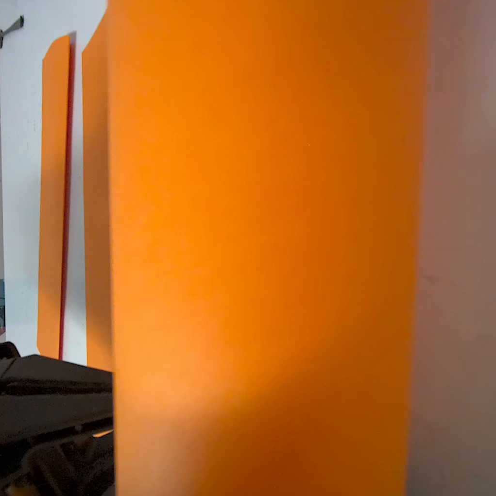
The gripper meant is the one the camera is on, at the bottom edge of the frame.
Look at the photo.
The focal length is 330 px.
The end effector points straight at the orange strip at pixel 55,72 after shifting 7.1 inches left and 4.6 inches up.
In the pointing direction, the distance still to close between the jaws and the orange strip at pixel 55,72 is 11.1 inches.
